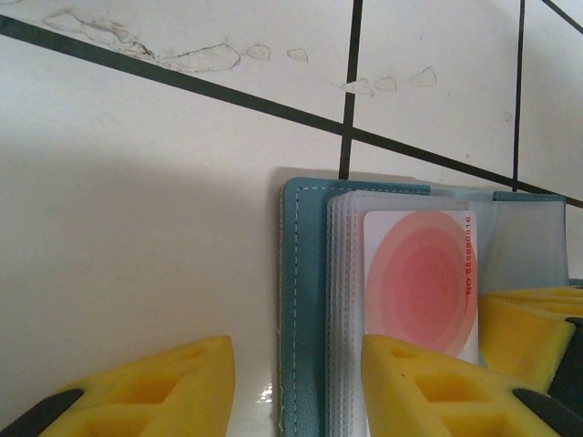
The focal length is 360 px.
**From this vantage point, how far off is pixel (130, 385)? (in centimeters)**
7.0 cm

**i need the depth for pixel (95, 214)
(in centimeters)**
8.0 cm

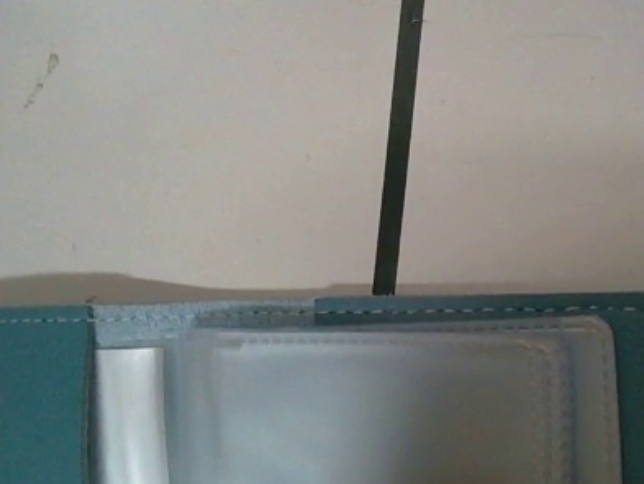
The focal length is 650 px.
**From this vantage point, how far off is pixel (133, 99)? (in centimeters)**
13.3 cm

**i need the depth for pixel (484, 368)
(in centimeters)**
8.9 cm

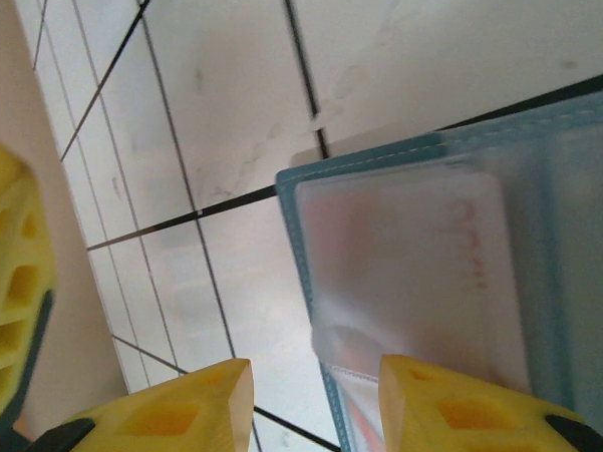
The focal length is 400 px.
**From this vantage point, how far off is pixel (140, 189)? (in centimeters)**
24.9 cm

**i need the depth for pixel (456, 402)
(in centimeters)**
6.9 cm

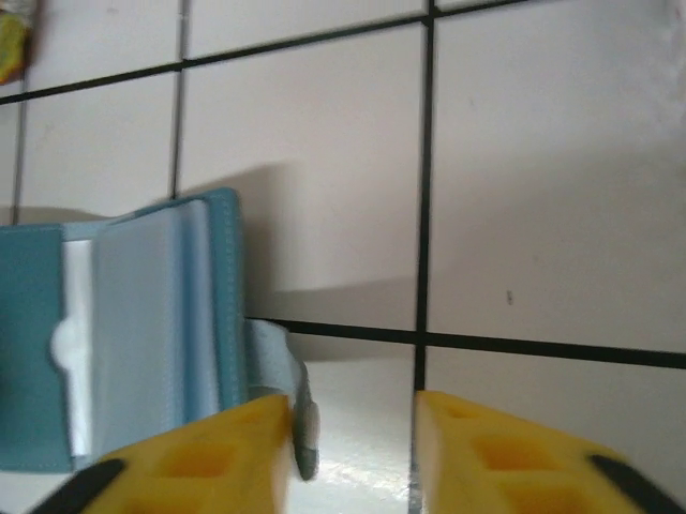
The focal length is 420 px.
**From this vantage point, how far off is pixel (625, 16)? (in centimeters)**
11.1 cm

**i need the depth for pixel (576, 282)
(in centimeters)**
11.2 cm

